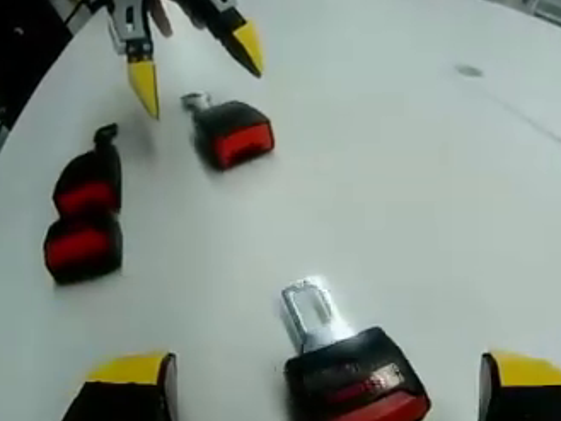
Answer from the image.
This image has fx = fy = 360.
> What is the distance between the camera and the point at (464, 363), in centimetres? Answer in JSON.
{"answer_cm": 14.9}
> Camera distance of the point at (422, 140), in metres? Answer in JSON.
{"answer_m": 0.293}
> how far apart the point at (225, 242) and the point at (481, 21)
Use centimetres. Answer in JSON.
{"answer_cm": 76.7}
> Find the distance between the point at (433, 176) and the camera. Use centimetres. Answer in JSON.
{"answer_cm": 25.6}
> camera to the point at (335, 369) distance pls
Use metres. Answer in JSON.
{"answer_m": 0.135}
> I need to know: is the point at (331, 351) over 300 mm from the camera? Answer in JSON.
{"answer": false}
